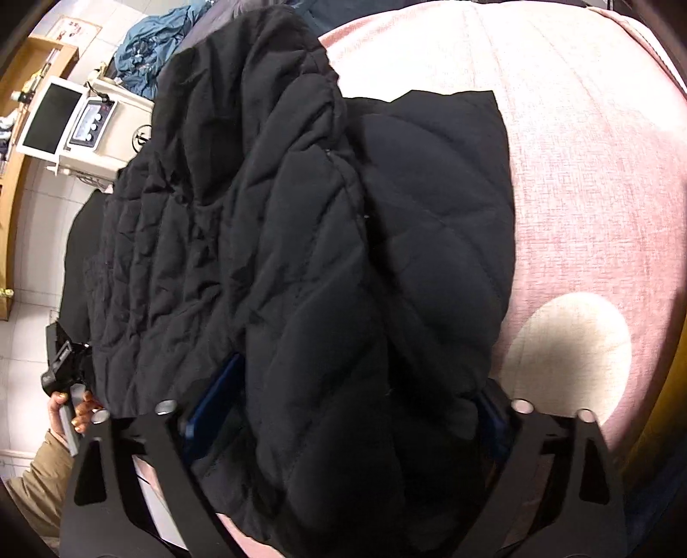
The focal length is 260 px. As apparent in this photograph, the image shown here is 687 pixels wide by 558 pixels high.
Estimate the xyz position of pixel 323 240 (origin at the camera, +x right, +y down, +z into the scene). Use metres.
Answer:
(-0.005, -0.011, 0.071)

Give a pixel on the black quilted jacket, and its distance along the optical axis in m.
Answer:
(302, 258), 0.073 m

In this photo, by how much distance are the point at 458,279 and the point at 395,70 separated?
0.14m

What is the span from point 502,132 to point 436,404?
0.11 m

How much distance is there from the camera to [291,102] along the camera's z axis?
0.08 m

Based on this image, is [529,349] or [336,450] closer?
[336,450]

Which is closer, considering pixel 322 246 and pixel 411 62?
pixel 322 246

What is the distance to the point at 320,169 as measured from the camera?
0.238 ft

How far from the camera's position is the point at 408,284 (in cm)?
7.8

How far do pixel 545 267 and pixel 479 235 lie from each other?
0.03m

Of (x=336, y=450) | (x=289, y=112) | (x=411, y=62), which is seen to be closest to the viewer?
(x=336, y=450)

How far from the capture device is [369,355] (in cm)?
6.5

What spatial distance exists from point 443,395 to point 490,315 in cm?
2.8

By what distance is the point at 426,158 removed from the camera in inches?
3.24

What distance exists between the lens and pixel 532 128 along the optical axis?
80 millimetres

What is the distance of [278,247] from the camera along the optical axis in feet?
0.24

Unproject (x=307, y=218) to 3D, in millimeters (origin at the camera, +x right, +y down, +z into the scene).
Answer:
(-10, -17, 72)

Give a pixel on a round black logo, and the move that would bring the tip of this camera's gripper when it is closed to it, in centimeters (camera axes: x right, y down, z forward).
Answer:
(143, 133), offset (-79.5, -62.1, 56.8)

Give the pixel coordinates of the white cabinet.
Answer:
[108,147]

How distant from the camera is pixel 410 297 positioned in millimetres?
77
